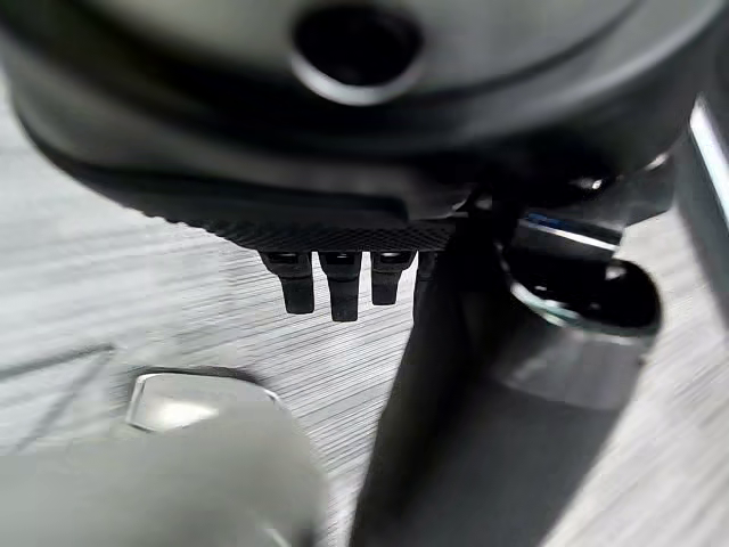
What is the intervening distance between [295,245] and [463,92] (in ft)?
0.181

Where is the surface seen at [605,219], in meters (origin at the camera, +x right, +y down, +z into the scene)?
(0.040, -0.012, 0.062)

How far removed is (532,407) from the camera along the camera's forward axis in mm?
63

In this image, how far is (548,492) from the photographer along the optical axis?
68 mm

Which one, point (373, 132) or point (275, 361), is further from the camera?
point (275, 361)

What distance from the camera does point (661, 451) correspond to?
795 mm

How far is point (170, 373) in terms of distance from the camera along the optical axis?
1.743 ft

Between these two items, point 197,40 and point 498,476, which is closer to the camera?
point 197,40

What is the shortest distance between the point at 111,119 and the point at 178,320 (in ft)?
1.911

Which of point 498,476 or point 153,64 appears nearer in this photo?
point 153,64

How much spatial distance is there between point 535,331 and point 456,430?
0.026 meters

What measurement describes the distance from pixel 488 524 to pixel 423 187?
0.071m

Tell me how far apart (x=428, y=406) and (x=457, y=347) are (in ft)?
0.053

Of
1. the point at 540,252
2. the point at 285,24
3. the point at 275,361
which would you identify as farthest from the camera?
the point at 275,361

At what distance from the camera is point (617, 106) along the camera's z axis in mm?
50

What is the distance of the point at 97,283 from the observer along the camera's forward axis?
1.743ft

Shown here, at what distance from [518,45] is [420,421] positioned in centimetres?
6.9

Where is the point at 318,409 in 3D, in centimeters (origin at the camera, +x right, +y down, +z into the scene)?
(-10.7, 20.8, 58.9)

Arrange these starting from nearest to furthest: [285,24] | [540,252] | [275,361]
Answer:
[285,24], [540,252], [275,361]

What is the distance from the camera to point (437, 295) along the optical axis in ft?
0.236

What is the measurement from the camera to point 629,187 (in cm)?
6.1

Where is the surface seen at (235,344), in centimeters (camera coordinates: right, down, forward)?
(-24.0, 9.5, 57.0)

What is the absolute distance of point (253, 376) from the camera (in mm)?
566
